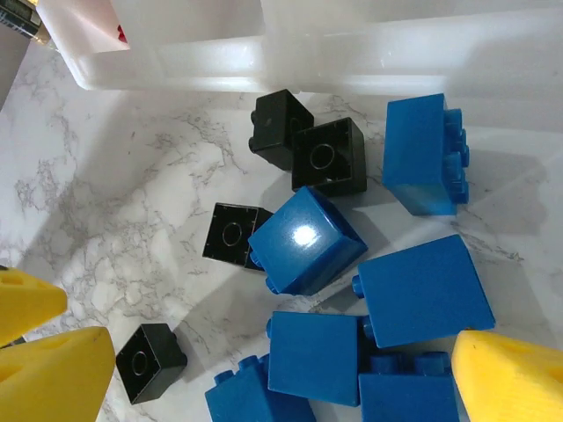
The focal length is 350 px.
From the camera's spot, on which side of the blue plastic brick at column 427, row 151 should I tell someone to look for the marble, right or left?

left

Along the image's horizontal, which way should someone push the blue plastic brick at column 427, row 151 to move it toward the marble, right or left?

left

Would the lens need a shorter focus distance for the marble than for the blue lego at column 423, row 292?

no

Would the blue plastic brick at column 427, row 151 take up less of the picture if it were relocated to the marble's position?

yes

Suppose two grippers wait at opposite side edges of the image. Which one, left or right, has the shorter reach to the blue lego at column 423, row 292?

right

